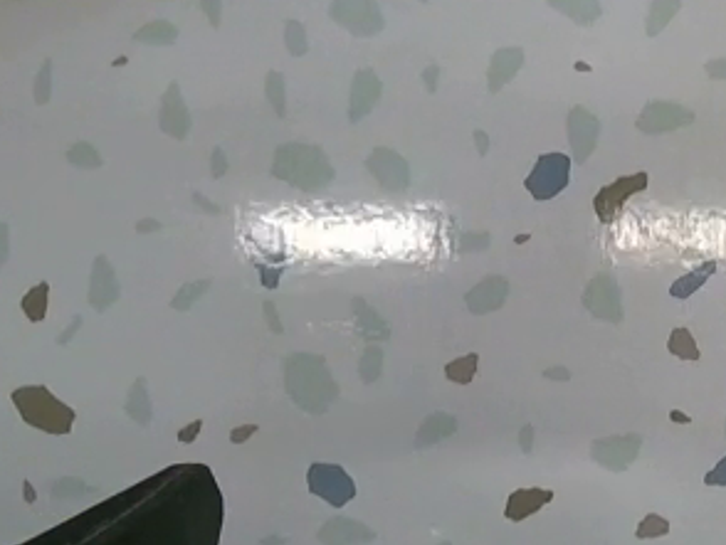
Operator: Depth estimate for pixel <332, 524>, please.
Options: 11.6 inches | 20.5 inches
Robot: 11.6 inches
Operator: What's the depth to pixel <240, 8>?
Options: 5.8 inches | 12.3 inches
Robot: 12.3 inches
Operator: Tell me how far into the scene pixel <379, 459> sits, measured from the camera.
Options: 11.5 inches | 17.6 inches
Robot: 11.5 inches
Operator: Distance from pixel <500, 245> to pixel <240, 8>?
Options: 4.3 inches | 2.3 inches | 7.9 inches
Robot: 4.3 inches
